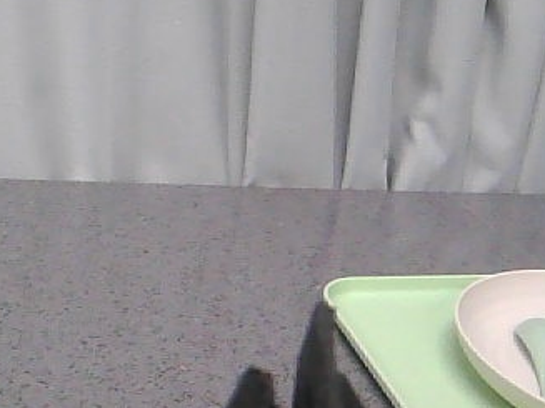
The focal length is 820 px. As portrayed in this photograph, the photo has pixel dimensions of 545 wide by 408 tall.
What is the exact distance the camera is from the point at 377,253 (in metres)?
0.713

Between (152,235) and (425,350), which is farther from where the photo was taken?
(152,235)

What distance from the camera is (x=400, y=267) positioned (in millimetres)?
691

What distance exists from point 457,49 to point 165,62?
0.298 meters

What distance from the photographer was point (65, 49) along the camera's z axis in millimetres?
753

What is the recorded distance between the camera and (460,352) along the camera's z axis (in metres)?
0.555

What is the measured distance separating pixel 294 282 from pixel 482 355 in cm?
16.5

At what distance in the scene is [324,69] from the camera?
2.664 ft

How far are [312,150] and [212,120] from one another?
10.9 cm

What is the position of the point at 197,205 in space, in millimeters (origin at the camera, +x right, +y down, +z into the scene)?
(-71, 2, 775)

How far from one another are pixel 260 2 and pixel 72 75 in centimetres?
18.6

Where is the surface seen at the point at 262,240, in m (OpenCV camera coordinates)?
(-0.009, 0.032, 0.711)

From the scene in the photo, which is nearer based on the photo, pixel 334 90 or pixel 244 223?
pixel 244 223

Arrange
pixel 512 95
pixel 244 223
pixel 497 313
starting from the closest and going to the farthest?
pixel 497 313, pixel 244 223, pixel 512 95

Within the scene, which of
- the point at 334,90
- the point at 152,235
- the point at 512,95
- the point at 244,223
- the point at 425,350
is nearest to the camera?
the point at 425,350

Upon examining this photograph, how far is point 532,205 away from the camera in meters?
0.897

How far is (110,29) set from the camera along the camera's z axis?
75.5cm

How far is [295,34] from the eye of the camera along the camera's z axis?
2.586 feet

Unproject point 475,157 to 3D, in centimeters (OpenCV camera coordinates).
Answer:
(22.8, -5.2, 91.1)

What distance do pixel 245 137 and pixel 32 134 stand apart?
0.665 feet

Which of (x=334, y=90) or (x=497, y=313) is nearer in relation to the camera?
(x=497, y=313)

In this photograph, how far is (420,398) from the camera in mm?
495

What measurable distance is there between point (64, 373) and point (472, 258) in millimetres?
394
